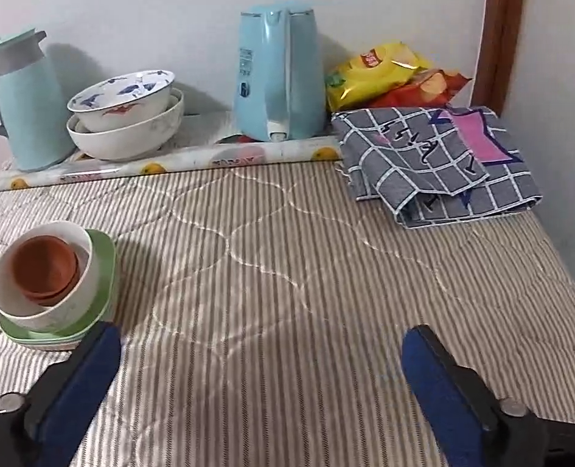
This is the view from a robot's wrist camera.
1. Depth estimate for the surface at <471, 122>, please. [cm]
Approximately 48.8 cm
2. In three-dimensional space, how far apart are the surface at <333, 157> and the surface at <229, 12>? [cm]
Approximately 30.7 cm
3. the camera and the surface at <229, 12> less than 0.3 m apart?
Nope
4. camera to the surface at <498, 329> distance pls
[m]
Approximately 0.334 m
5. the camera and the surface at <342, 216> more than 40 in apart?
Nope
